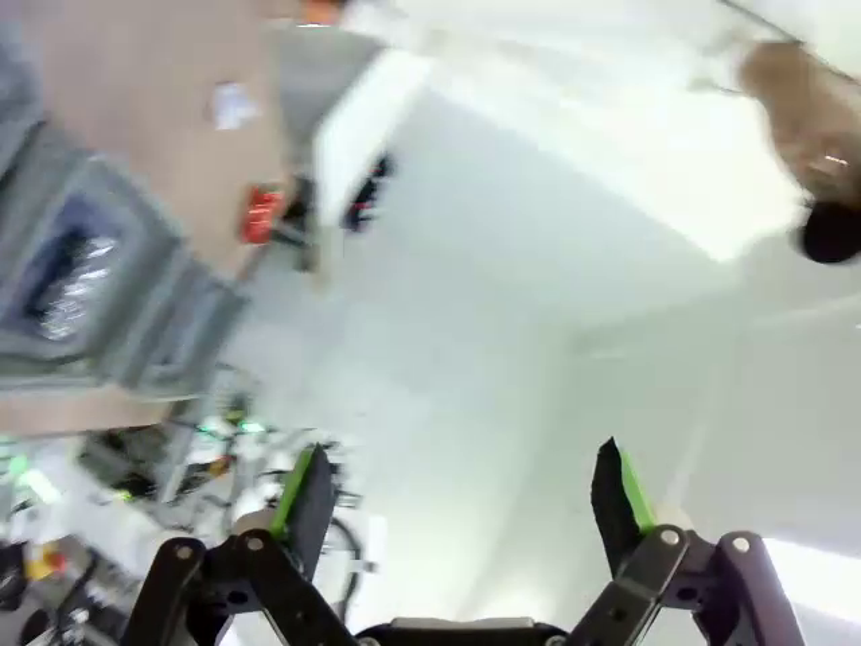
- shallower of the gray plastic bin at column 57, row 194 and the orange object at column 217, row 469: The gray plastic bin.
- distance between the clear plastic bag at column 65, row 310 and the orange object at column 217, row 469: 74.1 in.
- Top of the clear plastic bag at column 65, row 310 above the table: 2.0 in.
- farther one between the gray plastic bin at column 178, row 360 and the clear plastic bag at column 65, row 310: The gray plastic bin.
